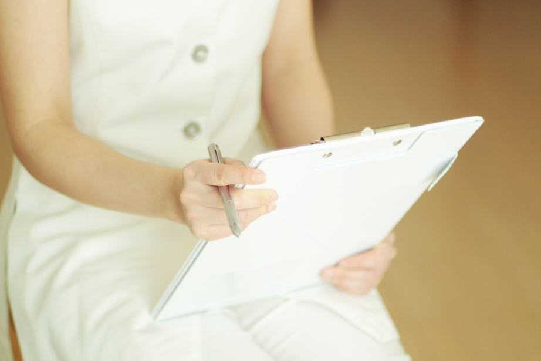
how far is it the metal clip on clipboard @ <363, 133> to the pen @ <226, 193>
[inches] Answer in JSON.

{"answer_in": 5.8}

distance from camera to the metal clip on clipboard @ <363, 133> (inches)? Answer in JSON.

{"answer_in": 33.1}

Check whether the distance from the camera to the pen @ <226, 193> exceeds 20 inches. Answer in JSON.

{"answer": true}

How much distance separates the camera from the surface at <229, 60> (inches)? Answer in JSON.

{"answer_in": 44.9}

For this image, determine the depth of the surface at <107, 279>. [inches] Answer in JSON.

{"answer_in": 41.1}

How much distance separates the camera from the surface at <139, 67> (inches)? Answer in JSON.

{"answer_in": 42.4}

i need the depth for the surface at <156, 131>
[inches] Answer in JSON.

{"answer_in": 44.6}

